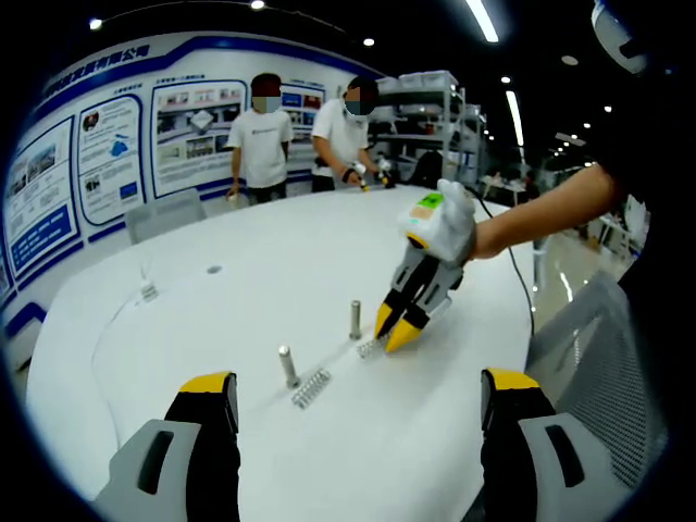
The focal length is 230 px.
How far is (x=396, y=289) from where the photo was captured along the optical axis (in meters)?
0.284

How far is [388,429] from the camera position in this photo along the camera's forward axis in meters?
0.187

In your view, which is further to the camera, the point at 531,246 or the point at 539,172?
the point at 539,172

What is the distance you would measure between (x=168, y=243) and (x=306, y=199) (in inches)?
28.92

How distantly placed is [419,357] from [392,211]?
0.760 meters

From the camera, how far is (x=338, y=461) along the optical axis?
15.4cm

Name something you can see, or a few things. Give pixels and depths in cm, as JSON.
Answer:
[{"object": "white shirt", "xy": [262, 137], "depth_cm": 130.5}]

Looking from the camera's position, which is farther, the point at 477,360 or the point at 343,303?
the point at 343,303

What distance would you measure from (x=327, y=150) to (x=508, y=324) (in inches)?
51.37

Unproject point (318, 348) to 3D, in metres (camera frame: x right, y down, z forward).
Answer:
(-0.048, 0.108, 0.287)

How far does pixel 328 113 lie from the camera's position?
1208mm

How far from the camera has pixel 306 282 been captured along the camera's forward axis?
43.4 centimetres

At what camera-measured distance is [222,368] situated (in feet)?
0.789

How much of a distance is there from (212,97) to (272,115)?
2.950ft

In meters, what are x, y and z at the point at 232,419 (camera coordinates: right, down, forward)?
(-0.051, 0.063, 0.070)

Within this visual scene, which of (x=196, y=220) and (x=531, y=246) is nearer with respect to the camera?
(x=531, y=246)

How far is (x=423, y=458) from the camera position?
153 millimetres

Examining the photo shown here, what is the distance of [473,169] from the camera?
3.083 metres
